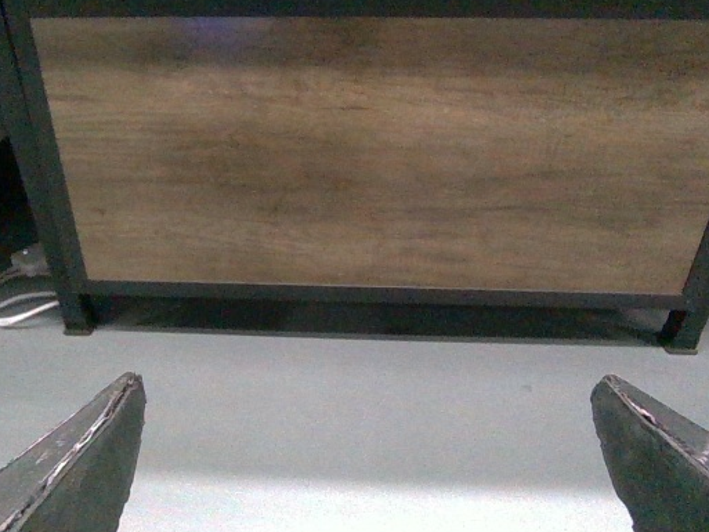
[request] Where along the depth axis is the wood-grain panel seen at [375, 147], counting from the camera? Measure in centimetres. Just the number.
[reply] 75.0
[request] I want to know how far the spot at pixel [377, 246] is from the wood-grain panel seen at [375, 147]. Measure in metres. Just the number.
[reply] 0.154
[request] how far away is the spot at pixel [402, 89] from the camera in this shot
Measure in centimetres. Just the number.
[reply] 71.2
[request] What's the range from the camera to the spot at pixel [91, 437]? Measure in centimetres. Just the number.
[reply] 7.8
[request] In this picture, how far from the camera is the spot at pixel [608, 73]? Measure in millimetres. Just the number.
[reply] 711
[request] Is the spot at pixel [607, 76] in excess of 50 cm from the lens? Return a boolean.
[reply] True
